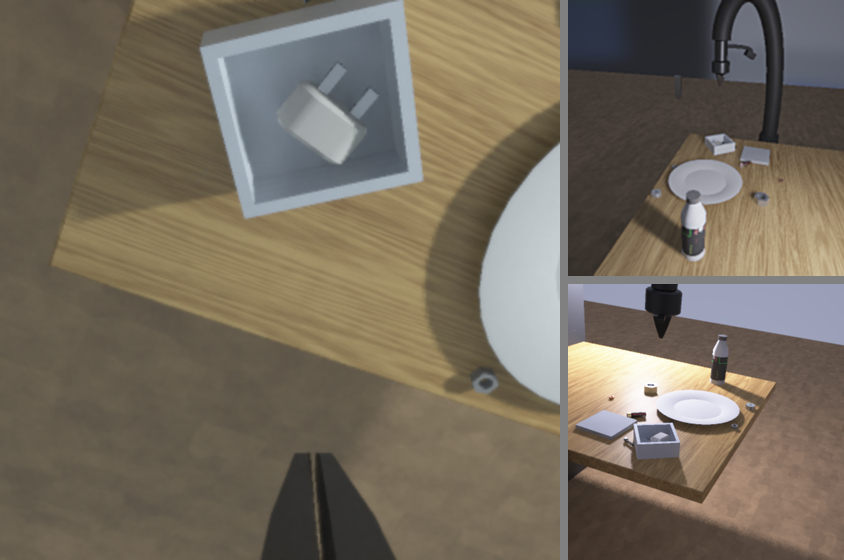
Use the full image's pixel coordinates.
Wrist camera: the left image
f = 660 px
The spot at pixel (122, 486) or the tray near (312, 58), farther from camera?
the spot at pixel (122, 486)
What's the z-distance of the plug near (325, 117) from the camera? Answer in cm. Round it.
34 centimetres
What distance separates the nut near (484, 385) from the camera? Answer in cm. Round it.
47 centimetres
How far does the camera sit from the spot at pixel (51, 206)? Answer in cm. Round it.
107 centimetres
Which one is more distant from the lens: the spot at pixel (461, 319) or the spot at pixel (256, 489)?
the spot at pixel (256, 489)
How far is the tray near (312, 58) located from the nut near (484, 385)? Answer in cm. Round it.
26 centimetres
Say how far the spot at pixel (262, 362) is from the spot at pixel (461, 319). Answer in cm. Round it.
84 centimetres
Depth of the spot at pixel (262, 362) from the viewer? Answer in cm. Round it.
126 centimetres
